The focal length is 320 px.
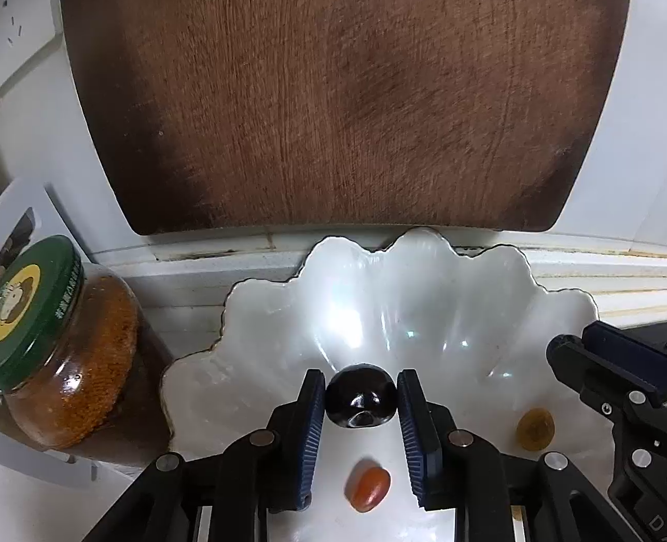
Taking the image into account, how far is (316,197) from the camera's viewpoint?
6.33 inches

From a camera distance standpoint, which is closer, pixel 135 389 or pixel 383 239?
pixel 135 389

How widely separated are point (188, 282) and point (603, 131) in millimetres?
327

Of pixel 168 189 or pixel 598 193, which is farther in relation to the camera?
pixel 598 193

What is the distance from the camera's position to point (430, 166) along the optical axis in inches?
5.68

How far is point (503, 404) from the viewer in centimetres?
17.9

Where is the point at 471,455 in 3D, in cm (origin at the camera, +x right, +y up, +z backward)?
(3.4, -4.6, -6.5)

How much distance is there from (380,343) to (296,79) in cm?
16.9

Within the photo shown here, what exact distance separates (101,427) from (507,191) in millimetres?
233

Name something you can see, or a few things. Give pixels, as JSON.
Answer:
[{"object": "jar", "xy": [84, 376]}]

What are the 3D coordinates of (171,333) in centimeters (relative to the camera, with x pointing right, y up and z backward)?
(-14.4, -5.2, -25.4)

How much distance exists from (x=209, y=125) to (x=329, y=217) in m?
0.079

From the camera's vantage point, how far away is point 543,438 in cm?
14.5

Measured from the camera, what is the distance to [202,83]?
114 millimetres

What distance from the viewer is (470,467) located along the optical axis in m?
0.060

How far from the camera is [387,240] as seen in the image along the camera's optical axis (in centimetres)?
21.5

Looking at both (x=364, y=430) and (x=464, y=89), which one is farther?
(x=364, y=430)

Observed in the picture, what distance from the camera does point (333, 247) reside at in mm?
197
